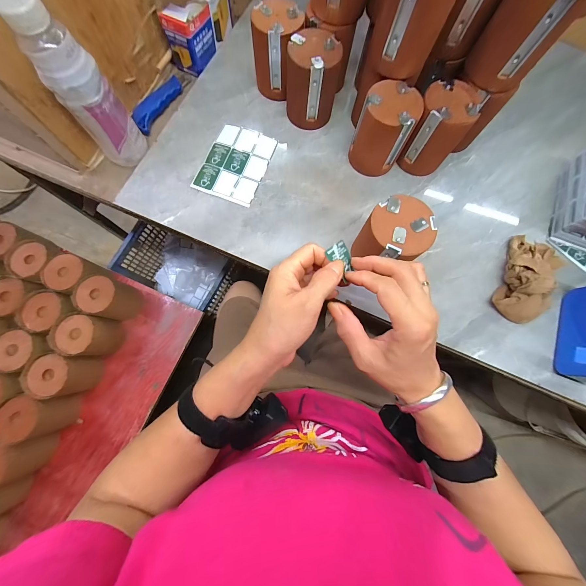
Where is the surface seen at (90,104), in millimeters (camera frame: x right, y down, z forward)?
(-260, -243, 330)

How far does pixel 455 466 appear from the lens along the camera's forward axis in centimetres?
24.5

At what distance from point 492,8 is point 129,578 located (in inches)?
24.56

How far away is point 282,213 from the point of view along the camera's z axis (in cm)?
41.1

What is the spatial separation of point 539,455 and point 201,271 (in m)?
1.523

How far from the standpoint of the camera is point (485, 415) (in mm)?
1027

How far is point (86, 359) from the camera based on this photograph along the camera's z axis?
54.0 centimetres

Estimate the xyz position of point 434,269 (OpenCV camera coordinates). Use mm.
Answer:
(223, -37, 403)

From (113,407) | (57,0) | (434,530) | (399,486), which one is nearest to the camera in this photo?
(434,530)

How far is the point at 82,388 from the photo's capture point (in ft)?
1.778

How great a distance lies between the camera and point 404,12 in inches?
11.37

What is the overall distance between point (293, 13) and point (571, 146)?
1.697 ft

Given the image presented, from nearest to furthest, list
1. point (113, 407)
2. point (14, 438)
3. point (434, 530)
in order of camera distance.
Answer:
point (434, 530), point (14, 438), point (113, 407)

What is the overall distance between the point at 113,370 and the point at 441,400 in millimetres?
663

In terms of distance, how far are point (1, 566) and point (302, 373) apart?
36.6cm

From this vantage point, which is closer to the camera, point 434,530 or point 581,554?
point 434,530

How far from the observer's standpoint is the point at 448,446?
0.241 m

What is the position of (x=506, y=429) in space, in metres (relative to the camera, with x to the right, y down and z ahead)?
(0.832, 0.531, 0.999)

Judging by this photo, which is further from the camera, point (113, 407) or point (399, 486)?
point (113, 407)

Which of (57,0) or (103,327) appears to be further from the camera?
(103,327)

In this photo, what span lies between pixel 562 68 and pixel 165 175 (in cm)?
78.0

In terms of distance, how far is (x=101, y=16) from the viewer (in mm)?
349

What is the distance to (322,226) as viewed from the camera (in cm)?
40.9
